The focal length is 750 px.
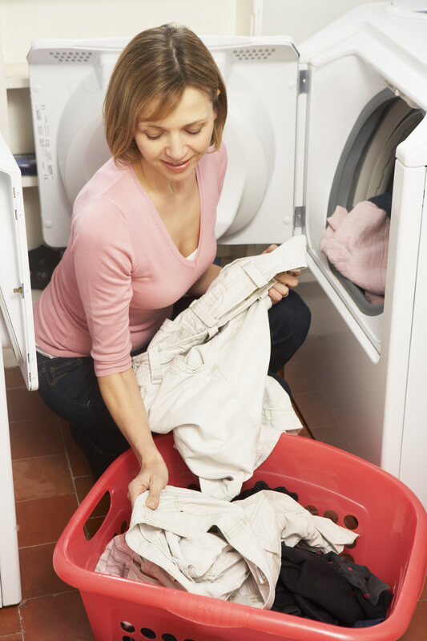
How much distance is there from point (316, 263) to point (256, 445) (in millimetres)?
693

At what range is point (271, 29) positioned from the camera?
7.44 feet

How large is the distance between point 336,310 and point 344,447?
0.37 m

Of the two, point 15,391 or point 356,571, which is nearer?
point 356,571

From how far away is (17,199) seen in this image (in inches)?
49.6

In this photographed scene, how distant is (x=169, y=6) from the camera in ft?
7.51

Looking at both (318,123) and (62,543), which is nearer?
(62,543)

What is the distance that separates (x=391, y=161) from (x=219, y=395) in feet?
2.83

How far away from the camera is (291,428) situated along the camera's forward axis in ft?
5.61

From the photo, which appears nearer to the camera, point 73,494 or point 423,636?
point 423,636

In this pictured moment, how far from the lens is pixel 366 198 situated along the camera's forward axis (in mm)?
2059

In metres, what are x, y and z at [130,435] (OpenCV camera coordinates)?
(-0.17, 0.23, 1.53)

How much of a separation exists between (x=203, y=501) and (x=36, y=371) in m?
0.41

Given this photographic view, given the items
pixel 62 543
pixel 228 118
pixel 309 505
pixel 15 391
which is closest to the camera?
pixel 62 543

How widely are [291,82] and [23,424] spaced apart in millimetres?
1242

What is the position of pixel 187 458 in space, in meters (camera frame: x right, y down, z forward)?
(-0.05, 0.29, 1.57)

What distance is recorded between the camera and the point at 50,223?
83.9 inches

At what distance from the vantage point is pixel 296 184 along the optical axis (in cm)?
217

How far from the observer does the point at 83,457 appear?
2.09 m

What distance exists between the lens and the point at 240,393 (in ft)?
5.28

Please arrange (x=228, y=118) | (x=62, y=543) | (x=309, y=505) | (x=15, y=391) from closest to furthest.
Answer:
(x=62, y=543), (x=309, y=505), (x=228, y=118), (x=15, y=391)

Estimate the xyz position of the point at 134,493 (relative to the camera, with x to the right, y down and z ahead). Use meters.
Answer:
(-0.15, 0.33, 1.45)

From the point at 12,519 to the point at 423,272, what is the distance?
955 mm
